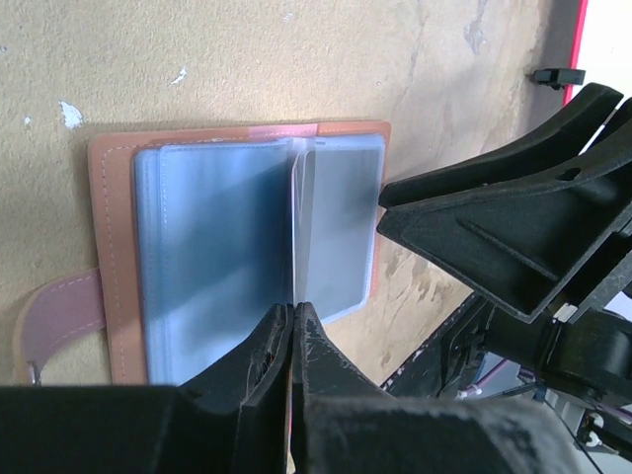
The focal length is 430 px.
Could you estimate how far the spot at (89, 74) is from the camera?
12 centimetres
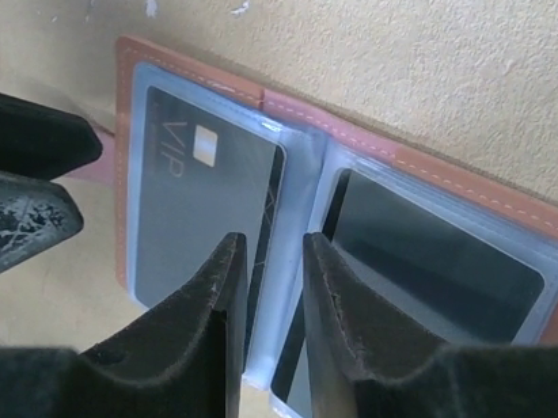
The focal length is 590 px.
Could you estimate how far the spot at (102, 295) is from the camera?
26 centimetres
